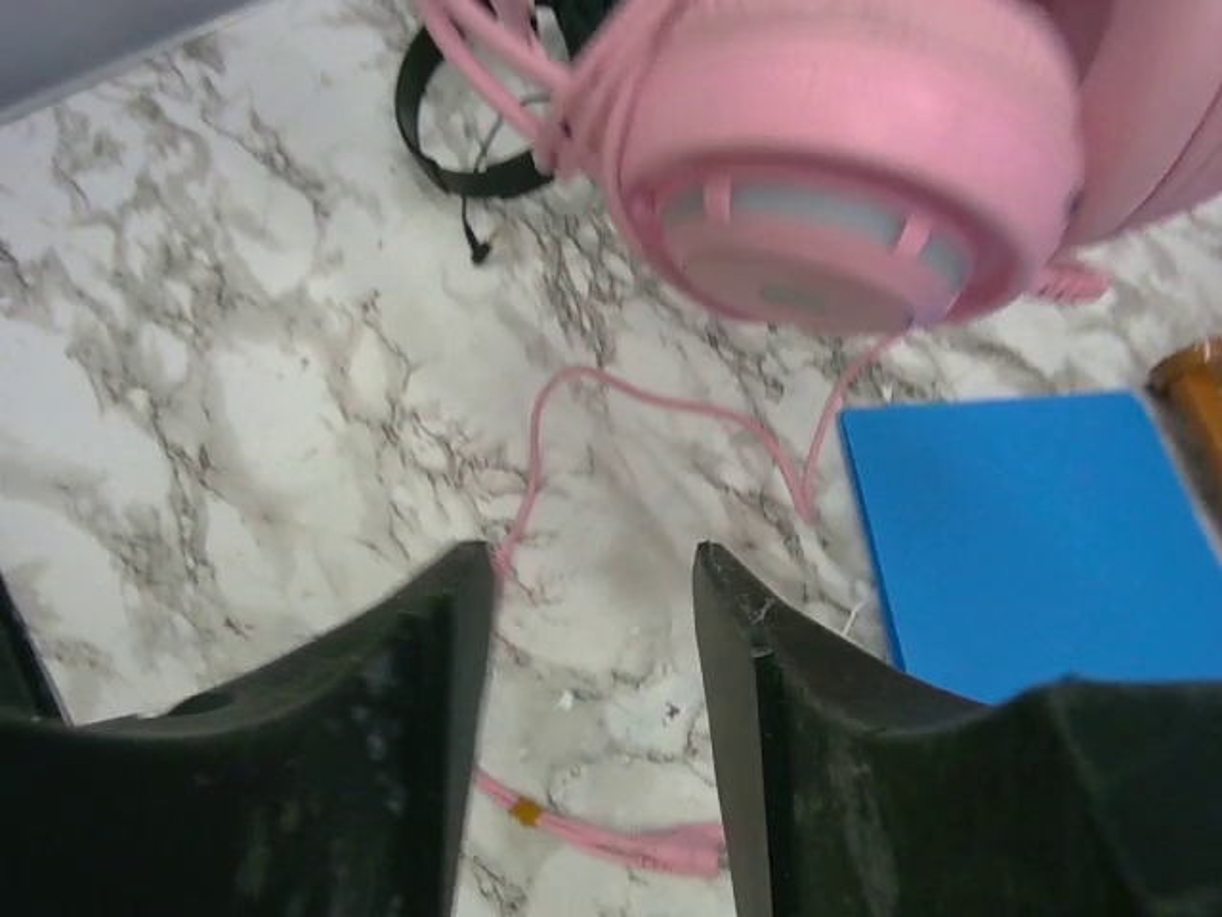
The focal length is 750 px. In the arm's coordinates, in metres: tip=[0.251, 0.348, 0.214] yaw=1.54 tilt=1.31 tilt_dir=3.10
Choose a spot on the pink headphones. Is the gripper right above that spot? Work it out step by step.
Pink headphones: pixel (829, 167)
Spot straight below the gripper: (598, 703)
Error right in the picture ≈ 0.043 m
Error up in the picture ≈ 0.057 m
Picture right, in the arm's axes = (cos(yaw), sin(yaw)) = (cos(1.54), sin(1.54)) = (0.031, 1.000)
Picture up, in the arm's axes = (-sin(yaw), cos(yaw)) = (-1.000, 0.031)
Move = error right * picture right + error up * picture up = 0.043 * (0.031, 1.000) + 0.057 * (-1.000, 0.031) = (-0.056, 0.045) m
New position = tip + move = (0.251, 0.348) + (-0.056, 0.045) = (0.195, 0.393) m
Distance to move = sqrt((-0.056)^2 + 0.045^2) = 0.072 m
Lined up (within 0.02 m)? 0.072 >= 0.02, so no
